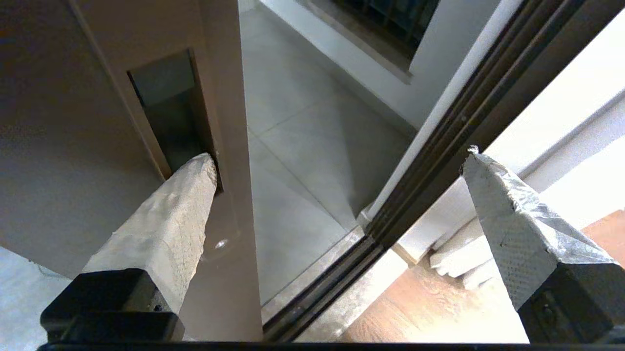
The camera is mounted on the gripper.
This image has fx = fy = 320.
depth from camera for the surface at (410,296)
112.5 centimetres.
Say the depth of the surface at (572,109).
56.0 centimetres.
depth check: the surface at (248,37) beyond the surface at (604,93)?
Yep.
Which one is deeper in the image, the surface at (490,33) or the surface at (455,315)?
The surface at (455,315).
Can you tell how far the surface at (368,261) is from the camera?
115.8 centimetres.
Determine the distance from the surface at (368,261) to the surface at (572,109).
77.6 centimetres.
